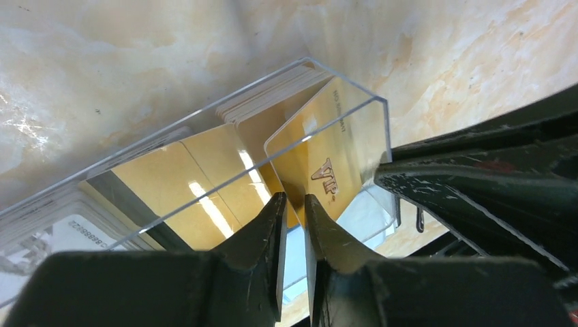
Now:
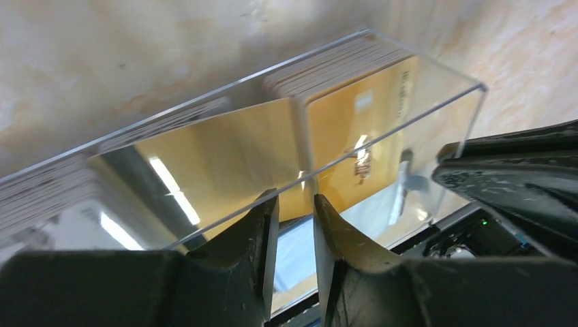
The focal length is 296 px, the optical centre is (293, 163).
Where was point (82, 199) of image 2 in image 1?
[69, 214]
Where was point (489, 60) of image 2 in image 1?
[453, 67]
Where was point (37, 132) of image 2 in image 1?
[41, 166]
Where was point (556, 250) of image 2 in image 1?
[486, 242]
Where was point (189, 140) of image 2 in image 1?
[156, 164]
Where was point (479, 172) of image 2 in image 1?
[403, 173]
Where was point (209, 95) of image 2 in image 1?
[172, 126]
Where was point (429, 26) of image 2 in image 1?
[372, 46]
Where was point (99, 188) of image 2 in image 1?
[84, 205]
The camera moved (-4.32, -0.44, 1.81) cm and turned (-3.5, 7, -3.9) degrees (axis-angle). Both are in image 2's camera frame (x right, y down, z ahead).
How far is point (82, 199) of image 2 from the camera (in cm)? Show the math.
In image 1: (69, 214)
Lens distortion: small
With the camera's turn undone = (69, 214) rotated by (3.5, -7, 3.9) degrees = (5, 182)
Parallax in x = 5 - 82 = -77 px
Pixels from centre = 5 - 293 = -288 px
Depth = (focal length * move right - pixels from centre * move ahead) / parallax = (296 * (-4.32) - (-288) * 1.81) / (-77) = (-1278.72 - (-521.28)) / (-77) = -757.44 / (-77) = 9.8 cm
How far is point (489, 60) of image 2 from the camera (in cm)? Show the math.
In image 1: (453, 67)
Lens distortion: small
With the camera's turn undone = (453, 67) rotated by (3.5, -7, 3.9) degrees = (418, 62)
Parallax in x = 418 - 489 = -71 px
Pixels from centre = 418 - 293 = 125 px
Depth = (focal length * move right - pixels from centre * move ahead) / parallax = (296 * (-4.32) - 125 * 1.81) / (-71) = (-1278.72 - 226.25) / (-71) = -1504.97 / (-71) = 21.2 cm
